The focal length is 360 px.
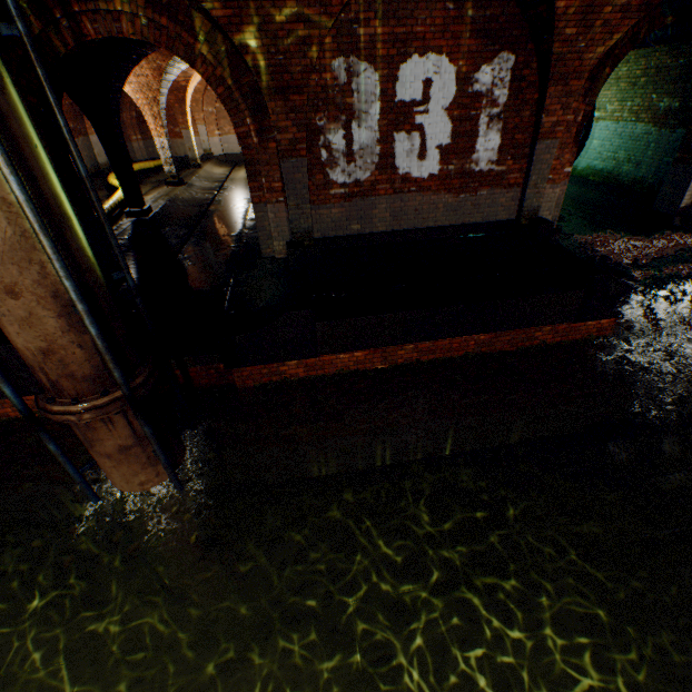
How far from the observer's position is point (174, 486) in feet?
17.0

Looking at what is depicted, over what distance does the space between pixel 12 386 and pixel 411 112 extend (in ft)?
23.6

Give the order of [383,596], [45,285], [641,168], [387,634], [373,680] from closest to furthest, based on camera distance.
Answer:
1. [45,285]
2. [373,680]
3. [387,634]
4. [383,596]
5. [641,168]

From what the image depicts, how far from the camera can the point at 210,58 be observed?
223 inches

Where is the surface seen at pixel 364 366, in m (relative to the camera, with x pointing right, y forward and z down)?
(0.36, 6.86, 0.40)

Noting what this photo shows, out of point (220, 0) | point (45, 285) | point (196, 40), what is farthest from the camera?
point (196, 40)

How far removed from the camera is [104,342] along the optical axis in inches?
139

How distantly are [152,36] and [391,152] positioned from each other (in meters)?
4.19

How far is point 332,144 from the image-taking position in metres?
6.67

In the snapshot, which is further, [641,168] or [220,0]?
[641,168]

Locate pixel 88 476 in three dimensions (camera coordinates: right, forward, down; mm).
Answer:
(-5292, 7341, 2691)

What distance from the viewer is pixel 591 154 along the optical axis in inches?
461

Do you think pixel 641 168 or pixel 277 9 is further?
pixel 641 168

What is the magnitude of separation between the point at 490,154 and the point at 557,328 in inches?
149

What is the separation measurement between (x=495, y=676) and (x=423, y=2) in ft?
37.6

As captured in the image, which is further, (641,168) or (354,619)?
(641,168)

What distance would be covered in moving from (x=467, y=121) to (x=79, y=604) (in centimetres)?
1222

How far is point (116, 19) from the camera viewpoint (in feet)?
17.6

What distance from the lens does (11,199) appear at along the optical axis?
292 cm

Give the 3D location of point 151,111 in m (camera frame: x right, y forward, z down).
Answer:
(-7.52, 13.96, -9.07)

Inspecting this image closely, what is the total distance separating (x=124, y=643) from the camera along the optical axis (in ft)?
21.9

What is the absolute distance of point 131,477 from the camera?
4.73 m

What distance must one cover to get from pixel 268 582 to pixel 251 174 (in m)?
8.19
